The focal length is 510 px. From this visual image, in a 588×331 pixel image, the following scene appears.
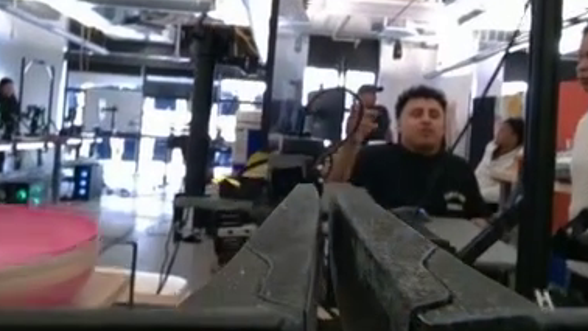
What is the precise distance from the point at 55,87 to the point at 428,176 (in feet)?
13.184

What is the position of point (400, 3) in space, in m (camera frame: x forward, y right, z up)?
(4.861, 1.042, 1.589)

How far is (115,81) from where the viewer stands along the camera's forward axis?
467.8 centimetres

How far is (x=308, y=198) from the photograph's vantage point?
100 mm

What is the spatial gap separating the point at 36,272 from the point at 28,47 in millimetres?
4896

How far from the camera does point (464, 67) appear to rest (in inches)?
192.93

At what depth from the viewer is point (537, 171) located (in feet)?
2.484

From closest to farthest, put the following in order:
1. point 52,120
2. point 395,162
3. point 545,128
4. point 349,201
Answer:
1. point 349,201
2. point 545,128
3. point 395,162
4. point 52,120

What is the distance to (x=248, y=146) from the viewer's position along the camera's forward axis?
131.2 cm

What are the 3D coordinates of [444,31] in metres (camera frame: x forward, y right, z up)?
(4.915, 1.476, 1.321)

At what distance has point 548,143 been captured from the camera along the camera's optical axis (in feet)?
2.490

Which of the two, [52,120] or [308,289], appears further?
[52,120]

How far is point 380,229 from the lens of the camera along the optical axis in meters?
0.082

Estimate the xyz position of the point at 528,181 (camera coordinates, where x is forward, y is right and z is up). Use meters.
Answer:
(0.763, 0.349, -0.022)

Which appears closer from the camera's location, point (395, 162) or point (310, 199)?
point (310, 199)

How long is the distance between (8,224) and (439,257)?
47.8 centimetres

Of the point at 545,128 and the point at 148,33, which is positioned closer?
the point at 545,128

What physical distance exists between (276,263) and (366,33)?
505.8cm

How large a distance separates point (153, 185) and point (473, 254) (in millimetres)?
4158

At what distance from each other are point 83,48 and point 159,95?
865 mm

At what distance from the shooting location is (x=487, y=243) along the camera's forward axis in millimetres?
772

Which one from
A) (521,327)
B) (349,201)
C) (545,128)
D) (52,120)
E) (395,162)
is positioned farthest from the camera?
(52,120)

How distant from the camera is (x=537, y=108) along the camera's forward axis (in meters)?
0.768
